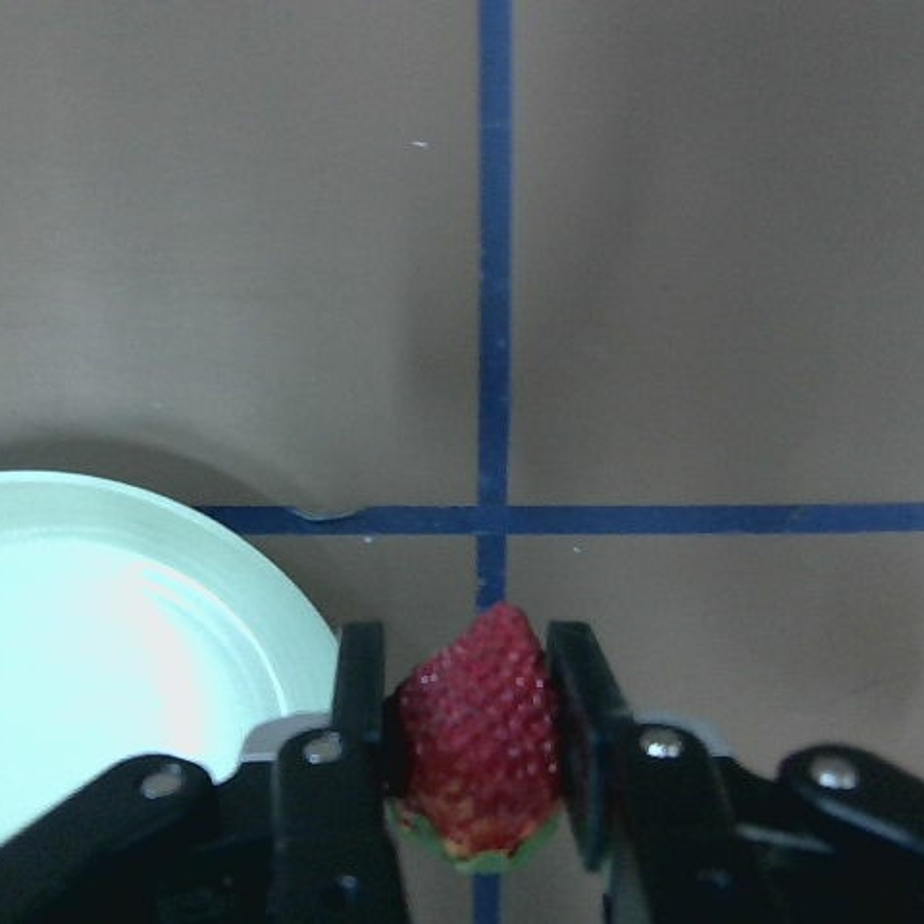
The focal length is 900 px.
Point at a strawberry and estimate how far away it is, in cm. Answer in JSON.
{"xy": [476, 707], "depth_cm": 13.6}
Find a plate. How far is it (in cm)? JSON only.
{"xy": [6, 634], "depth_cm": 28.9}
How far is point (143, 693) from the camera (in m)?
0.29
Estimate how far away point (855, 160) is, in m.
0.27
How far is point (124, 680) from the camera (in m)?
0.29
